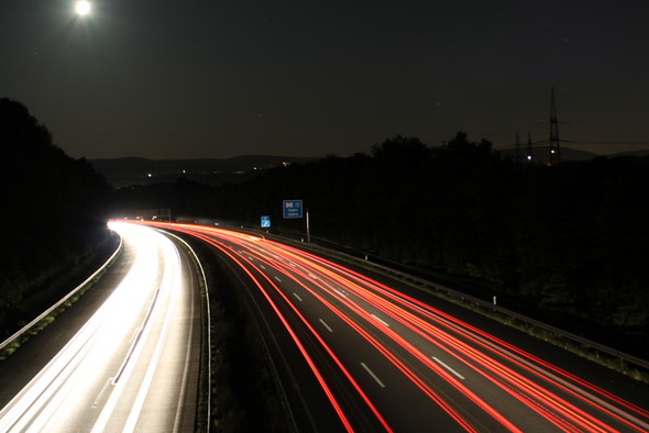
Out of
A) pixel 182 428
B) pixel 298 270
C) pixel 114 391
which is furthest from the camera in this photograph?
pixel 298 270

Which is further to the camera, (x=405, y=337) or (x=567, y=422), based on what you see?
(x=405, y=337)

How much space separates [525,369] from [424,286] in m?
20.8

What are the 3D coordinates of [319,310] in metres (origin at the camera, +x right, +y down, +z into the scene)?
(-0.27, 5.37, 36.91)

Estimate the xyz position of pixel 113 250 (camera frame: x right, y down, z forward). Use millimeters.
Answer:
(-26245, 4263, 80708)

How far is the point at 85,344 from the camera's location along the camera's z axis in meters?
28.7

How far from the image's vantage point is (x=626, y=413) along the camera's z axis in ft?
61.9

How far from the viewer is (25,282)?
49083 millimetres

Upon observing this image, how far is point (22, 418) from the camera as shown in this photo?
19.1m

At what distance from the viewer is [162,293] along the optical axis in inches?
1715

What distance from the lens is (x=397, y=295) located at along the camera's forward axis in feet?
137

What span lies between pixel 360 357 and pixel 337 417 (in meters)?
6.93

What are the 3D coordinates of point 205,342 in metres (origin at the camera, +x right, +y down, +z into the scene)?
(-5.09, 5.40, 27.94)

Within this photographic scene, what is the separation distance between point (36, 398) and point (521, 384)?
1583 cm

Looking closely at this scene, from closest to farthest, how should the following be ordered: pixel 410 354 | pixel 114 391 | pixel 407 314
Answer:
1. pixel 114 391
2. pixel 410 354
3. pixel 407 314

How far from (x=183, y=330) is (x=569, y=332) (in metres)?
17.7

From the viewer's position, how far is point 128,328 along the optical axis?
106 ft

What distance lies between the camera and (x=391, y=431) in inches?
702

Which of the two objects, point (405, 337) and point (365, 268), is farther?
point (365, 268)

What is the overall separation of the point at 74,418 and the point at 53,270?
44.9 metres

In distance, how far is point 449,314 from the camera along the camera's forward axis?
1372 inches

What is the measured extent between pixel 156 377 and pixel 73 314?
15.0m
